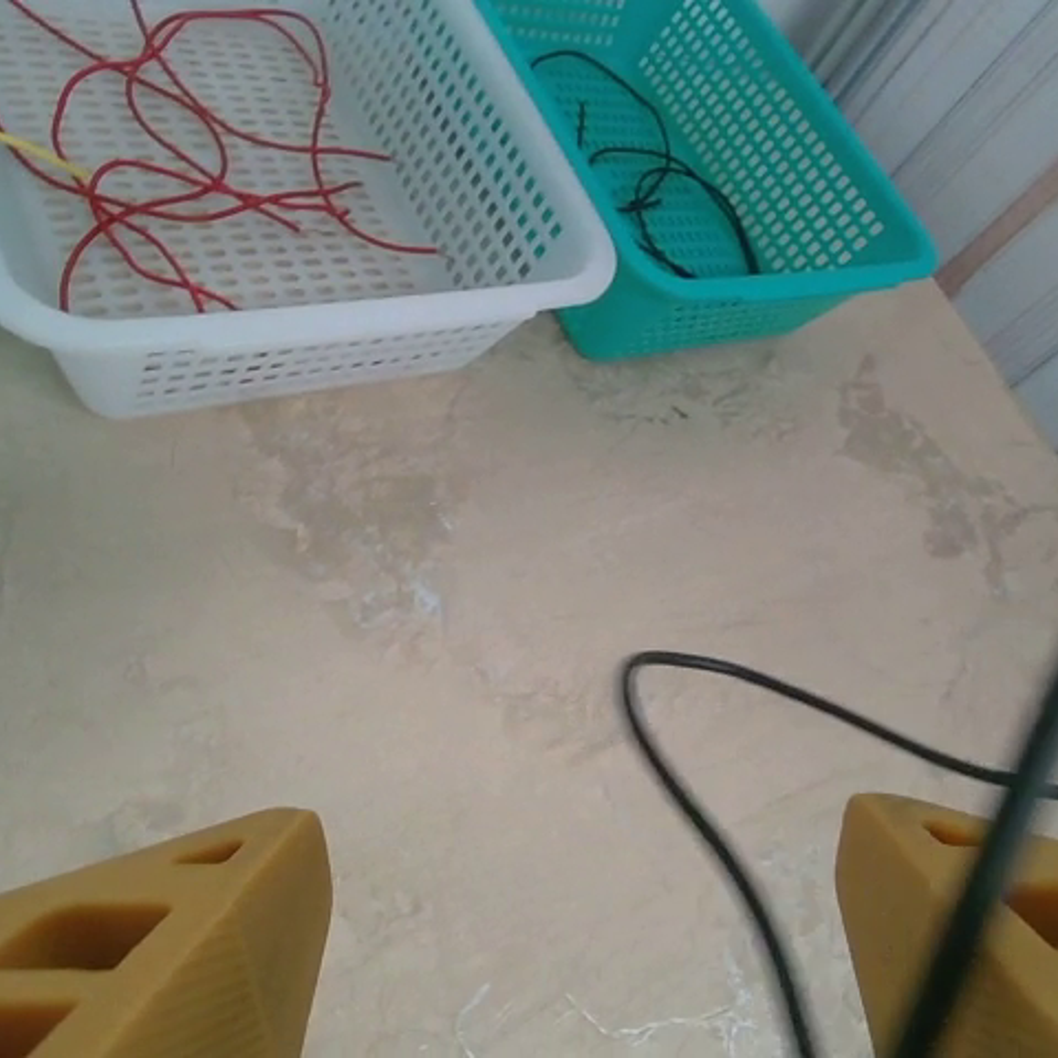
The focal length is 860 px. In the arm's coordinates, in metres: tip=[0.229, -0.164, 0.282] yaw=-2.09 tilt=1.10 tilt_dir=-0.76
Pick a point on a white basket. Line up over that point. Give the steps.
White basket: at (477, 186)
Going straight down, the gripper lands at: (247, 1010)
Offset right in the image ≈ 0.030 m
Offset up in the image ≈ 0.381 m
Image right, in the arm's axes = (cos(yaw), sin(yaw)) = (cos(-2.09), sin(-2.09)) = (-0.496, -0.868)
Image up, in the arm's axes = (-sin(yaw), cos(yaw)) = (0.868, -0.496)
Move = offset right × image right + offset up × image up = 0.030 × (-0.496, -0.868) + 0.381 × (0.868, -0.496) = (0.316, -0.215) m
Target = tip + move = (0.229, -0.164) + (0.316, -0.215) = (0.545, -0.379) m
Length of the move = √(0.316² + (-0.215)²) = 0.382 m
Lined up already (within 0.02 m)? 0.382 ≥ 0.02, so no
